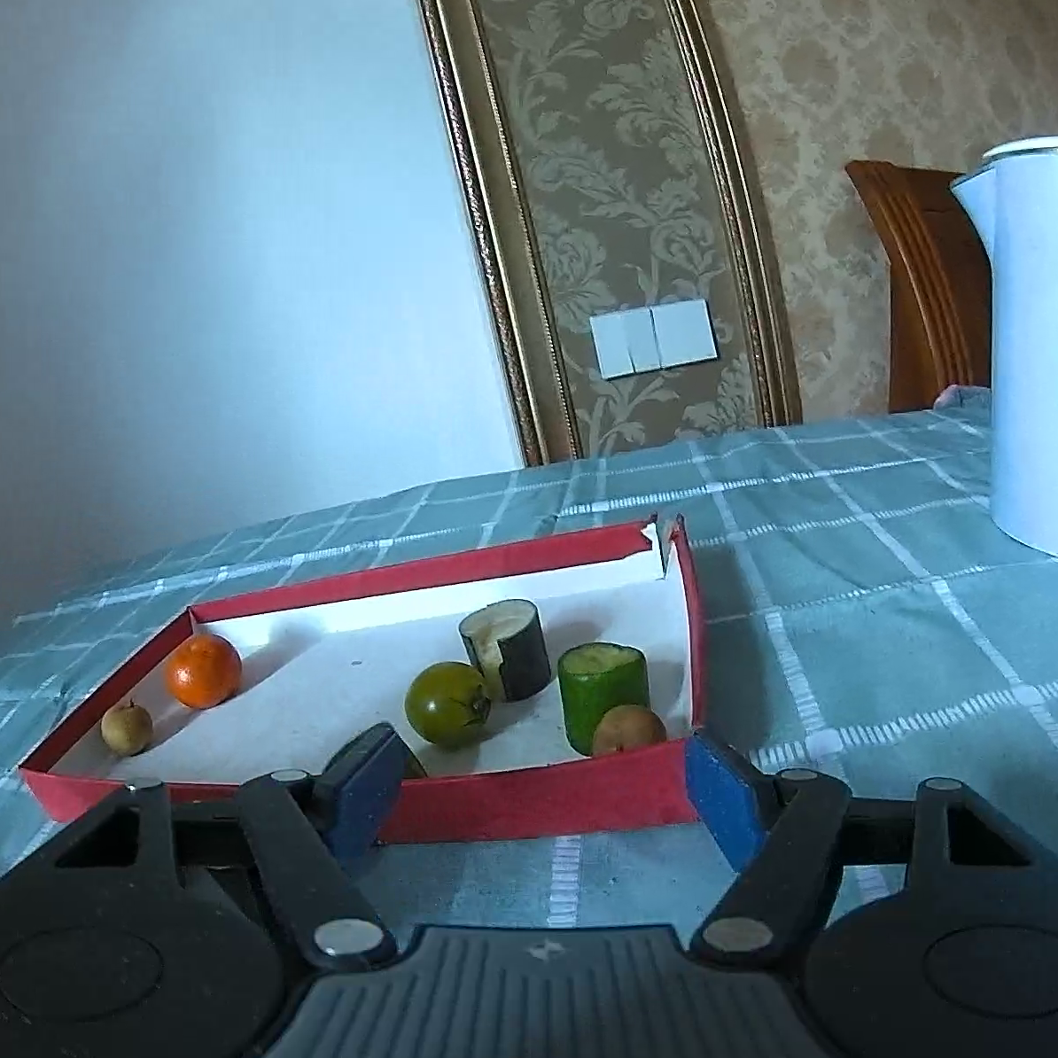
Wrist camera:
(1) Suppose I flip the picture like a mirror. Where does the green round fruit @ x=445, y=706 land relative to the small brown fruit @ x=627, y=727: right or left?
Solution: right
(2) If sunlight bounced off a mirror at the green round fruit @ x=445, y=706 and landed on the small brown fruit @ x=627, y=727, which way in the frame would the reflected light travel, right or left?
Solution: right
